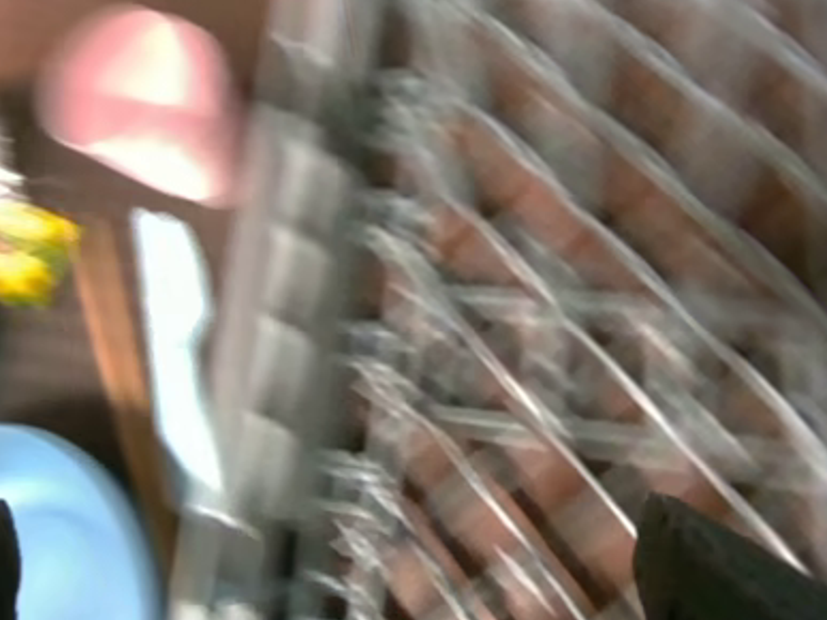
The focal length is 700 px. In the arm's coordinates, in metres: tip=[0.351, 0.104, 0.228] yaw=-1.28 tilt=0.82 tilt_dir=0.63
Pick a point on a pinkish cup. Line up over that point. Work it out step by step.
Pinkish cup: pixel (135, 93)
Where the gripper would land: (510, 546)
Offset right in the picture ≈ -0.155 m
Offset up in the picture ≈ 0.208 m
Picture right, in the arm's axes = (cos(yaw), sin(yaw)) = (cos(-1.28), sin(-1.28)) = (0.287, -0.958)
Picture up, in the arm's axes = (-sin(yaw), cos(yaw)) = (0.958, 0.287)
Move = offset right × picture right + offset up × picture up = -0.155 × (0.287, -0.958) + 0.208 × (0.958, 0.287) = (0.155, 0.208) m
New position = tip + move = (0.351, 0.104) + (0.155, 0.208) = (0.506, 0.312) m
Length of the move = √(0.155² + 0.208²) = 0.259 m
Lined up before moving (within 0.02 m)? 0.259 ≥ 0.02, so no
